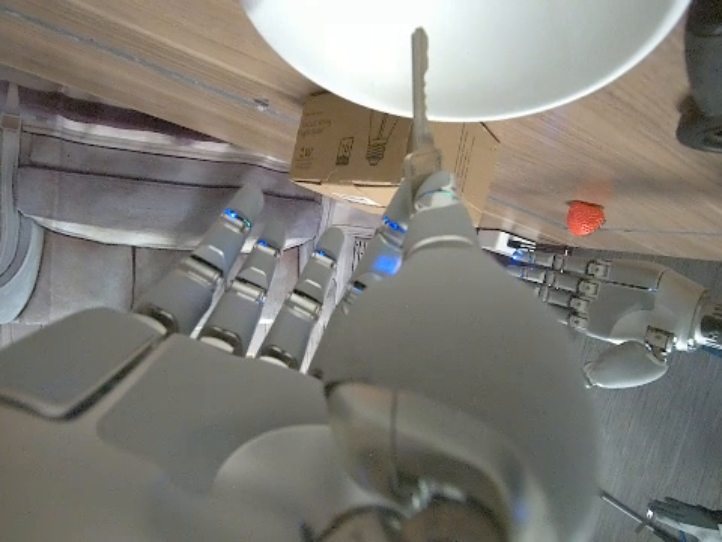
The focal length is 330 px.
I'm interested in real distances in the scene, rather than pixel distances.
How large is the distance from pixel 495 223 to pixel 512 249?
0.137m

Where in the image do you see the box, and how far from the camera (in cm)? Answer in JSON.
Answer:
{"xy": [348, 139], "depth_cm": 30.2}

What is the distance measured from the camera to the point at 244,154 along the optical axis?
2.235 feet

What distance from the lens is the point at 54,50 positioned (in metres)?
0.391

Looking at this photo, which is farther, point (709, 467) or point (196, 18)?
point (709, 467)

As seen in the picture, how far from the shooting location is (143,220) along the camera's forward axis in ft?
2.063

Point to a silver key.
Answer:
(417, 83)

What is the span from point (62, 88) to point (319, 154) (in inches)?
21.98

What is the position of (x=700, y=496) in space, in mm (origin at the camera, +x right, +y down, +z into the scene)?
(1744, 1084, 1894)

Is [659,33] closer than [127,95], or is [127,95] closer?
[659,33]

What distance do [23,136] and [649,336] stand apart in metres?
0.925

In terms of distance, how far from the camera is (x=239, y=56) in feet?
1.015

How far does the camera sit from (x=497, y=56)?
0.159m

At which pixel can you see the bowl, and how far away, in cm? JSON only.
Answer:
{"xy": [491, 44], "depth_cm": 15.8}

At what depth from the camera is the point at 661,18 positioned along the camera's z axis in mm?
106

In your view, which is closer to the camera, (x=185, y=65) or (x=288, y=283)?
(x=185, y=65)

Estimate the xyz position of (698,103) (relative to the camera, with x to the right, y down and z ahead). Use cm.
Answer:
(18.1, -8.3, 20.4)

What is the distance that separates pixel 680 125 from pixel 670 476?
2.544m

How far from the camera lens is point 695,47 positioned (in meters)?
0.166

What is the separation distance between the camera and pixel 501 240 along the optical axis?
36.70 inches
